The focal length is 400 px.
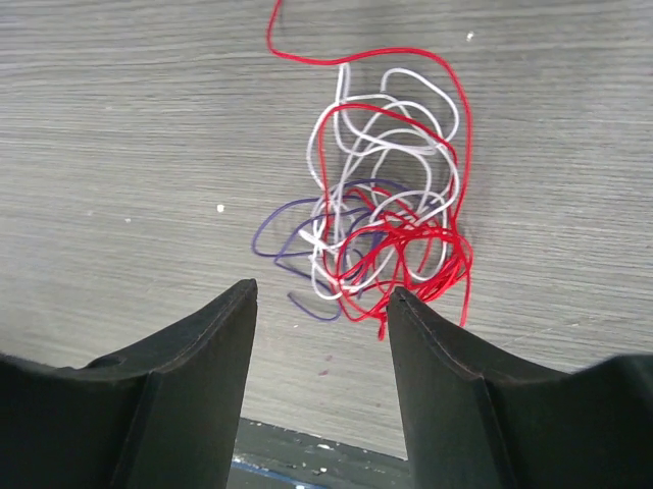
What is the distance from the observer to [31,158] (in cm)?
29.2

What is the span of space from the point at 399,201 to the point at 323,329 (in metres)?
0.114

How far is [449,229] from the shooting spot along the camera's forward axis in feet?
0.689

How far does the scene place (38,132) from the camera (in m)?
0.281

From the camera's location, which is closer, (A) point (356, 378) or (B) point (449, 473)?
(B) point (449, 473)

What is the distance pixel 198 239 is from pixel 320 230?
9.5 cm

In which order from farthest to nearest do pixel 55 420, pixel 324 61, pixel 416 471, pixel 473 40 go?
pixel 324 61 → pixel 473 40 → pixel 416 471 → pixel 55 420

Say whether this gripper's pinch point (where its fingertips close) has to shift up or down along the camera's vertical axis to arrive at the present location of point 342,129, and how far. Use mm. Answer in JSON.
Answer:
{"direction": "up", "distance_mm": 81}

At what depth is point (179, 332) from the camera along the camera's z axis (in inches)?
3.68

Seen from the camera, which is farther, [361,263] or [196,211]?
[196,211]

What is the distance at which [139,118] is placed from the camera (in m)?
0.252

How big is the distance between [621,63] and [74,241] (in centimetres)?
36.6

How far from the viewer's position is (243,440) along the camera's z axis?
35.4cm

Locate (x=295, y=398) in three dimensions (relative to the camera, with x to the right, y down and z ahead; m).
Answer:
(-0.026, 0.122, 0.313)

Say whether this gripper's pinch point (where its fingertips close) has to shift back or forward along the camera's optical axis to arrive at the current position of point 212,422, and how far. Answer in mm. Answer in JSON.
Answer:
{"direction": "back", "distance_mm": 55}

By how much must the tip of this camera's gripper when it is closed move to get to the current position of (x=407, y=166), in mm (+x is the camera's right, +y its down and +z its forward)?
(46, -60, 67)

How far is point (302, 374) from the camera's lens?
0.300m

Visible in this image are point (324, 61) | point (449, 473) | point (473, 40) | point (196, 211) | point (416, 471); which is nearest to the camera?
point (449, 473)

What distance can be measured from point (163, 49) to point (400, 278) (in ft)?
0.635

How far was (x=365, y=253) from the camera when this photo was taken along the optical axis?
24.1cm

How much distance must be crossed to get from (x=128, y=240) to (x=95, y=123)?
0.279ft

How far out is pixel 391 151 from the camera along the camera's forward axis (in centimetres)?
21.6

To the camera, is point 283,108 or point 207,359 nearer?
point 207,359

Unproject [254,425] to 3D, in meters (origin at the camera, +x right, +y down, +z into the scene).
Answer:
(-0.063, 0.155, 0.341)

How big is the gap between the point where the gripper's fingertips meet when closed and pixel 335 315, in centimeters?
12.4

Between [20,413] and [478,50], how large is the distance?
0.679 feet

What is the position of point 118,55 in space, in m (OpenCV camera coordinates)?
(-0.126, -0.114, 0.239)
